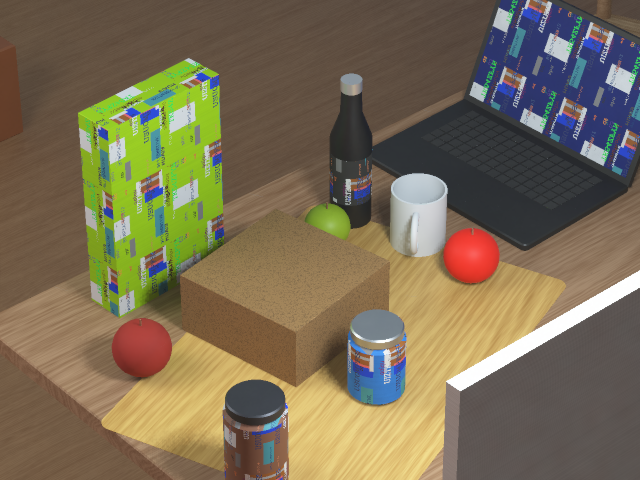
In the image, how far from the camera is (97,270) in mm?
3059

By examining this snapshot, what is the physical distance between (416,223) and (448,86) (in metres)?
1.905

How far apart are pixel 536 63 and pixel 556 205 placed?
10.22 inches

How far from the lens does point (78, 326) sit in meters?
3.056

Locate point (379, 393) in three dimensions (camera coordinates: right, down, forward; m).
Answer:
(0.076, 0.196, 2.900)

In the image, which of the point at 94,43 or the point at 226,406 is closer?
the point at 226,406

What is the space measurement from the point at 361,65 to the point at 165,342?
7.261 ft

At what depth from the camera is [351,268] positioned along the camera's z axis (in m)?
3.006

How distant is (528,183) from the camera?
3312 millimetres

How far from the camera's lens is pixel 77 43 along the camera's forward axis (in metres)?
5.149

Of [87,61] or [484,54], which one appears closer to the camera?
[484,54]

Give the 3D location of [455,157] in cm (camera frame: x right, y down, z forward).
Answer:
(20.1, -12.2, 337.1)

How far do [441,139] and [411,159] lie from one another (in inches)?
2.83

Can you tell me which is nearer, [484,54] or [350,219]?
[350,219]

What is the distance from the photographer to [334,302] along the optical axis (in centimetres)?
294.6

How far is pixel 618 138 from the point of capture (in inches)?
130.54

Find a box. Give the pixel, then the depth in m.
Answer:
[282,295], 2.958 m

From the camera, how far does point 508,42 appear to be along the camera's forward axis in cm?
344.4
